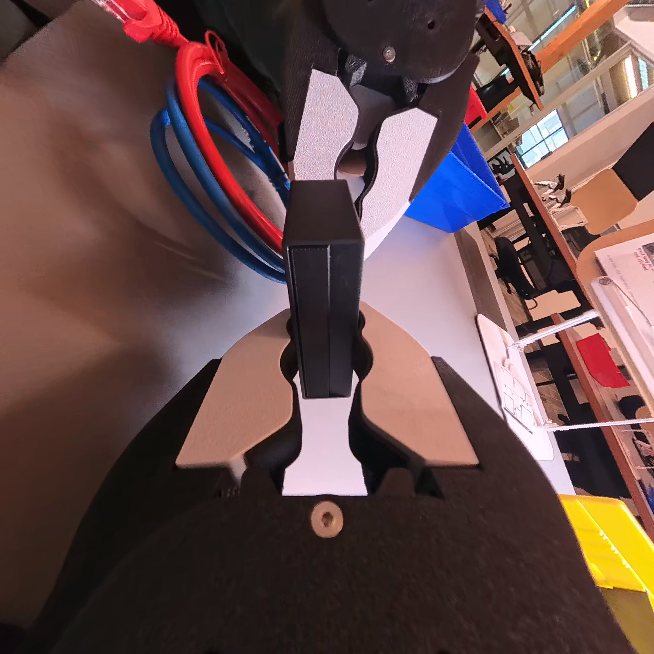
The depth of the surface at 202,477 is 60 millimetres.
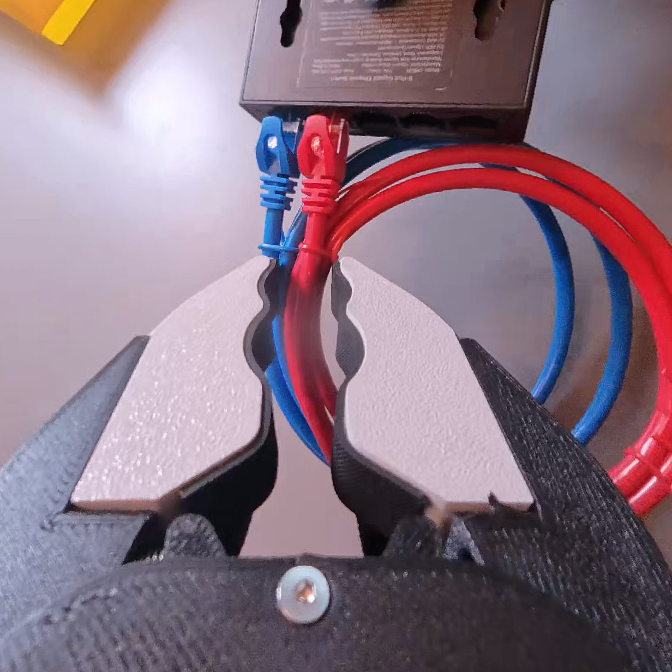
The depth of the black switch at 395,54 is 113 millimetres.
